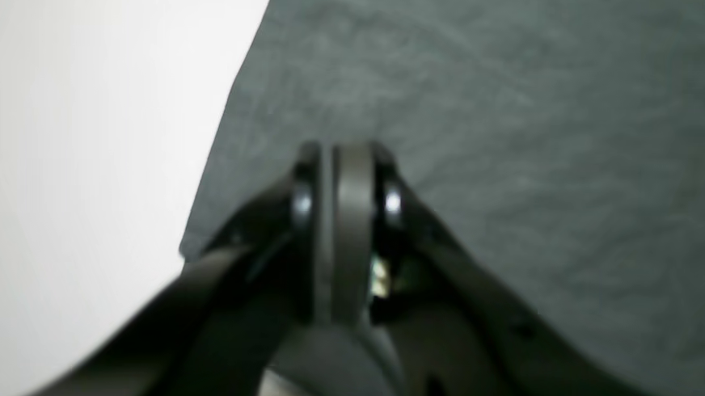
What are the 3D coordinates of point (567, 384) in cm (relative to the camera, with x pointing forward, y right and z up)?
(5.5, 2.7, -2.3)

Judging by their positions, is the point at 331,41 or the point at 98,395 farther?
the point at 331,41

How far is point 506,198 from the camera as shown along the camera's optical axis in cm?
24.8

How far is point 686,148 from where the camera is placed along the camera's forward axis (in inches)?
10.70

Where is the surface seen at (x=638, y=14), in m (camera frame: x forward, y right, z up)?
(0.289, 0.186, 0.120)

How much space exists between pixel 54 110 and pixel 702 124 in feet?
1.24

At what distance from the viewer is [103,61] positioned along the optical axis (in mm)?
236

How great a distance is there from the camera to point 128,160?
225 millimetres

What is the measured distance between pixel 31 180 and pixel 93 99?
2.06 inches

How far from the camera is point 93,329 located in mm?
205

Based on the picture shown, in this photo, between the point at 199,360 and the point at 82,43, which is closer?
the point at 199,360

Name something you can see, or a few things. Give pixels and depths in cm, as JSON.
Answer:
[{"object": "bare table", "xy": [40, 103], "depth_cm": 22.7}, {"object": "grey fabric", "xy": [541, 103], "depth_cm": 26.4}]

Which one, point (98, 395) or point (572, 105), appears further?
point (572, 105)

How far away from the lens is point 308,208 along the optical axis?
0.10 meters

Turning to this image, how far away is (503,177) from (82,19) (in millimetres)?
252

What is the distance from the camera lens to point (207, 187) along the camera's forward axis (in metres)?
0.23

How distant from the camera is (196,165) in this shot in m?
0.23
